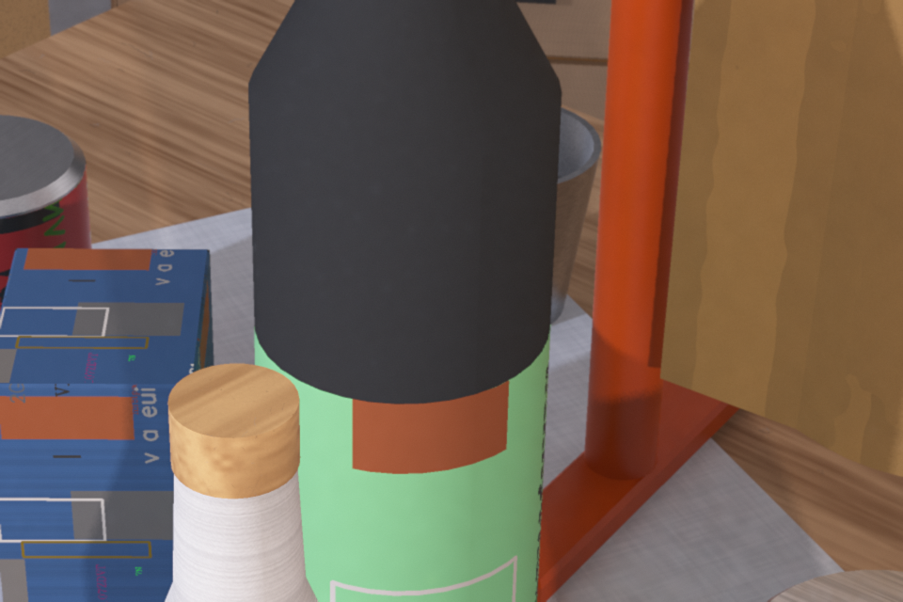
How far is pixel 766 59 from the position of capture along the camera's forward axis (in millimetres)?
790

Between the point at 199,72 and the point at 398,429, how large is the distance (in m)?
0.537

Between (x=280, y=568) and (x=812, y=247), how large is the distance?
0.287 m

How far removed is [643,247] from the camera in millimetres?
863

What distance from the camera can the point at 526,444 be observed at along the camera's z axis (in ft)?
2.418

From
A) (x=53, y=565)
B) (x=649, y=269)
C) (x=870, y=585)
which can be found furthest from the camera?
(x=649, y=269)

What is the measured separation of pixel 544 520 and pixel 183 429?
348mm

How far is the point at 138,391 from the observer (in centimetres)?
74.2

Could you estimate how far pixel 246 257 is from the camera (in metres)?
1.066

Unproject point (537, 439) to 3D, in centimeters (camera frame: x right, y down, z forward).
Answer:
(2.6, 4.1, 74.5)

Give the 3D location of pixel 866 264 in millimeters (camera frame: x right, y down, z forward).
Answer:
(133, -12, 797)

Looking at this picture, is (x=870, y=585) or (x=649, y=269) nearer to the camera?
(x=870, y=585)

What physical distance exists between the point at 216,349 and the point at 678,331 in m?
0.228

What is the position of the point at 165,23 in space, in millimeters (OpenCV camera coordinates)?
(-145, -140, 1259)

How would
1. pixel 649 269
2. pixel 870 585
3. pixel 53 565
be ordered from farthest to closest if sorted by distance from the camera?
pixel 649 269
pixel 53 565
pixel 870 585

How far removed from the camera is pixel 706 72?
0.805 m

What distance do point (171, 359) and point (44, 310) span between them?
1.94 inches

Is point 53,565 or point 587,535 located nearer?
point 53,565

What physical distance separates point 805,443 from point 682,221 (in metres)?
0.162

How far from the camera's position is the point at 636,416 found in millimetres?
901

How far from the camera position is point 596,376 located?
0.899 meters

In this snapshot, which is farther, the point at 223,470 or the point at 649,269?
the point at 649,269

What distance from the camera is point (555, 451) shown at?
0.951m
